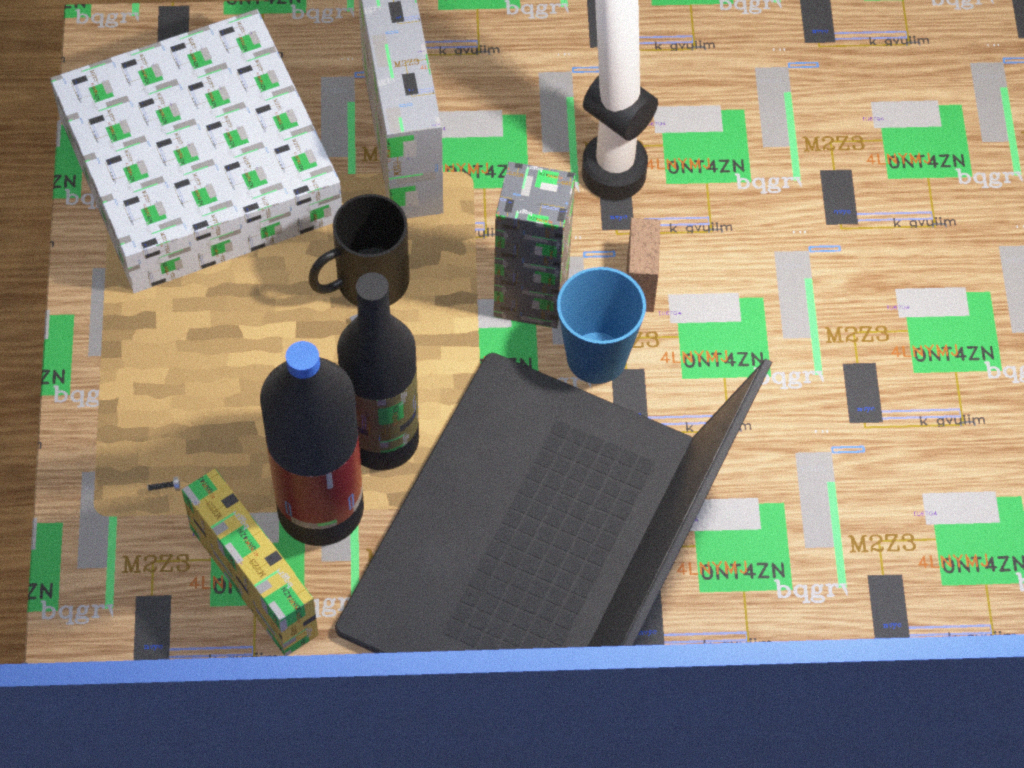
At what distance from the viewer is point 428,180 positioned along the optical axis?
260.8cm

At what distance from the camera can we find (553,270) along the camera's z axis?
2.501 meters

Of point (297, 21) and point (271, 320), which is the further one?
point (297, 21)

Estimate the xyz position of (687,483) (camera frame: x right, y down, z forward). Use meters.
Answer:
(0.169, 0.096, 2.372)

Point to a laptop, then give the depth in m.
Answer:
[538,520], 2.481 m

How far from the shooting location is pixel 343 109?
2.734 metres

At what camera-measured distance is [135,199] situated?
101.70 inches

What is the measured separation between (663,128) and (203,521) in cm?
70.8

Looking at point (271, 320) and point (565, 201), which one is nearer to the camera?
point (565, 201)

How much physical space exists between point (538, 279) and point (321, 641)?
0.430 meters

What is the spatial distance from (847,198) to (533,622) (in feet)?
2.013

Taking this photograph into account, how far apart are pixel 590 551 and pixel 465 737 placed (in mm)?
331

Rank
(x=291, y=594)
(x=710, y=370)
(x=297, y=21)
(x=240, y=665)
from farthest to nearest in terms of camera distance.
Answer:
(x=297, y=21)
(x=710, y=370)
(x=291, y=594)
(x=240, y=665)

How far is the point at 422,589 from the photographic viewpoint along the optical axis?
8.014ft

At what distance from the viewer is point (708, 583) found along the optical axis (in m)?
2.464

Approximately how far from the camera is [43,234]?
3629 millimetres

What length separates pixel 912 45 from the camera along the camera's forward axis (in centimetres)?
278.8

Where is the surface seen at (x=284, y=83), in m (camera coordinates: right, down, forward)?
(-0.245, -0.324, 2.658)
